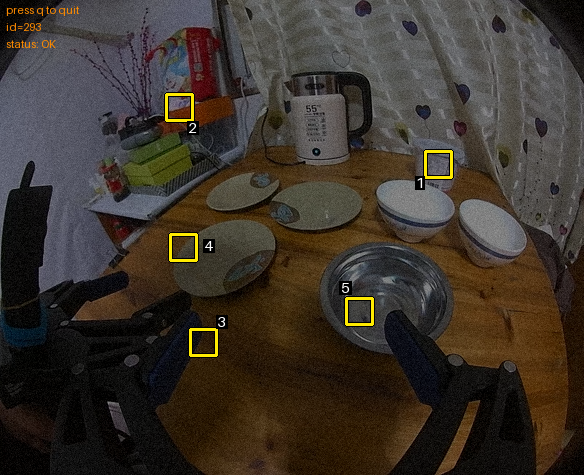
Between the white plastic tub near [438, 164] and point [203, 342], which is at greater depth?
the white plastic tub near [438, 164]
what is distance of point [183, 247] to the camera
12.5 inches
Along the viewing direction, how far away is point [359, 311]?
8.5 inches
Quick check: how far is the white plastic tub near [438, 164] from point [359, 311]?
13.1 inches
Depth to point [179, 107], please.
22.5 inches
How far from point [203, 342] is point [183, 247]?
6.4 inches
